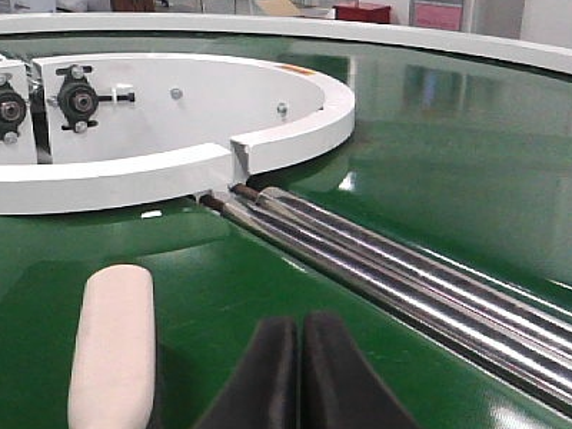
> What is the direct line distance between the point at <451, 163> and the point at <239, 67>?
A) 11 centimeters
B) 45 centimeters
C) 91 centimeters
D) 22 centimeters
B)
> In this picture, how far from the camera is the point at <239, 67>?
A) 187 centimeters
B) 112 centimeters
B)
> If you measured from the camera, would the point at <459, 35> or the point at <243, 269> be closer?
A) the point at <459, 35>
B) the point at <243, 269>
B)
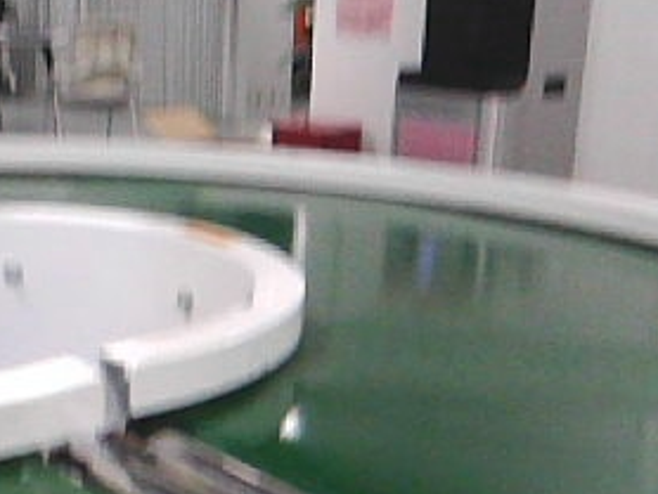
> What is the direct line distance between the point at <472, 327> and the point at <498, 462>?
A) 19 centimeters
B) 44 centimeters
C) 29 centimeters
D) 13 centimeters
C)
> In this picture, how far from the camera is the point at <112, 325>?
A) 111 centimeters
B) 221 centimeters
A)
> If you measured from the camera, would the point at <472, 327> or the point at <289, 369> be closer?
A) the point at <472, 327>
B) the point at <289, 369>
B)
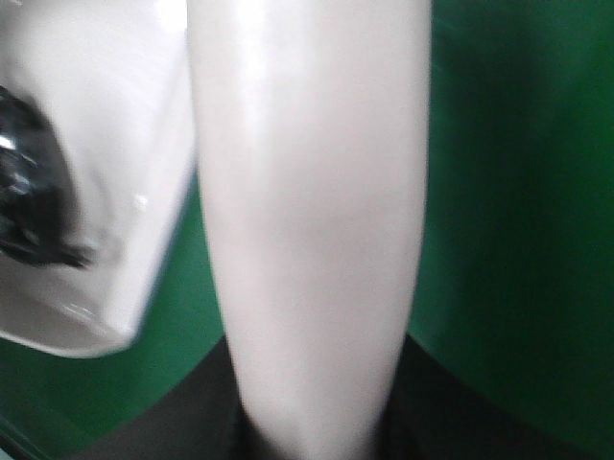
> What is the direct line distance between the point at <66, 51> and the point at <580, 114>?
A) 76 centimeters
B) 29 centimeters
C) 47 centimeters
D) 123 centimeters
B)
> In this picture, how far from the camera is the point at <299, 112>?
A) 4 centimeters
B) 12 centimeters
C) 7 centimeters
C)
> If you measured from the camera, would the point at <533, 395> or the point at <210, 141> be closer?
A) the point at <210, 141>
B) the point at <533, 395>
A)
